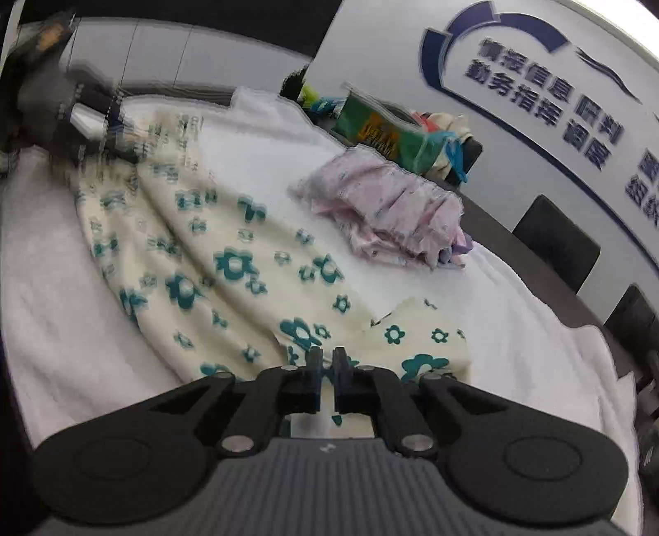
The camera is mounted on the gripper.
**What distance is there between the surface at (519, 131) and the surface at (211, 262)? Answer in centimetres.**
about 265.3 cm

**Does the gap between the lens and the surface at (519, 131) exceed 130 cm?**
yep

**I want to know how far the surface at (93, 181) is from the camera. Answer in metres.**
about 0.232 m

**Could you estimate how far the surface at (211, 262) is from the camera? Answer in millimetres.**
about 202 mm

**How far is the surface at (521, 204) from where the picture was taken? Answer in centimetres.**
about 211.8 cm

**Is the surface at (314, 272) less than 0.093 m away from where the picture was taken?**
nope

